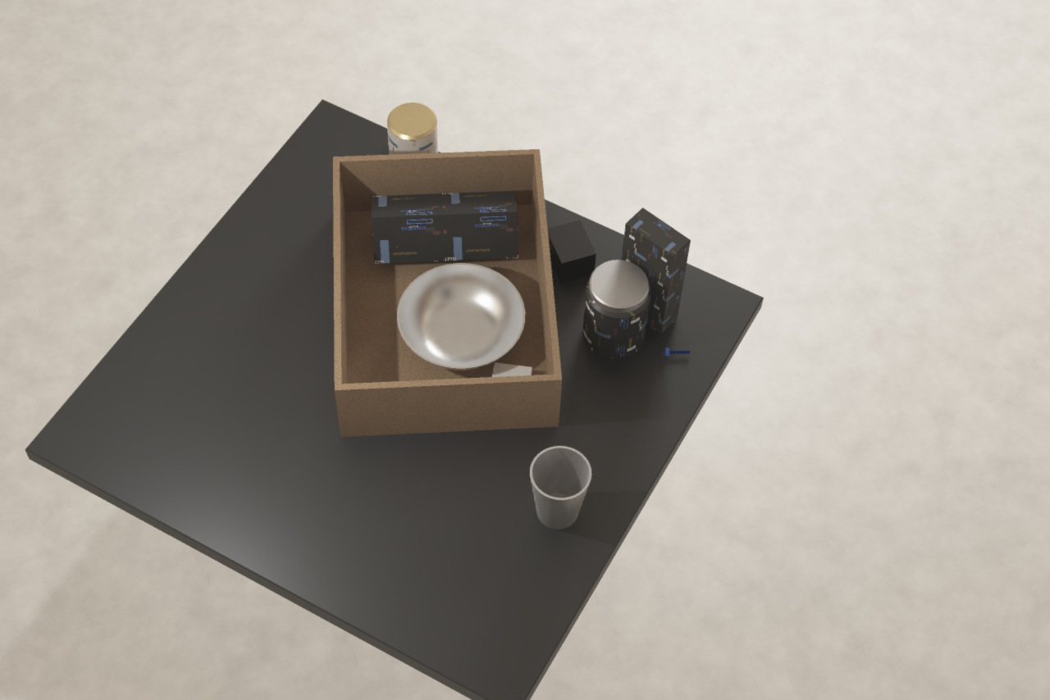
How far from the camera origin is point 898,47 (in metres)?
3.917

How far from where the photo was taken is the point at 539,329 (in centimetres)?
238.4

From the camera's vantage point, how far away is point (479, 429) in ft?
7.510

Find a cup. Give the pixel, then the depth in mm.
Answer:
[559,481], 2215 mm

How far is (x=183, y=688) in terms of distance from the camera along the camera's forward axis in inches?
117.83

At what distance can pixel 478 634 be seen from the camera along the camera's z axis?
2.123m

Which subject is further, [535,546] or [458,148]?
[458,148]

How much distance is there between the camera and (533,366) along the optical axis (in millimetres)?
2348

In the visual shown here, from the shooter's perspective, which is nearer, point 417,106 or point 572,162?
point 417,106

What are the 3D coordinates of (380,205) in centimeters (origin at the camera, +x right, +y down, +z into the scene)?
(-20.9, -20.9, 240.1)

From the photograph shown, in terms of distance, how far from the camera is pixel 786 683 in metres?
3.026

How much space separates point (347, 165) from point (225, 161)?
1.344 m

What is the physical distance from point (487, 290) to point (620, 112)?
58.64 inches

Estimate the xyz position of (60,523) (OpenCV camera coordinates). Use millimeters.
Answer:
(-887, 331, 3172)

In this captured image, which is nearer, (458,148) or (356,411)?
(356,411)

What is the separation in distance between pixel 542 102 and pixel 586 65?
6.09 inches

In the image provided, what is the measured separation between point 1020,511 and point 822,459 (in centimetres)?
39.2

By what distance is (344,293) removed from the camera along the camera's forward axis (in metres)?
2.360
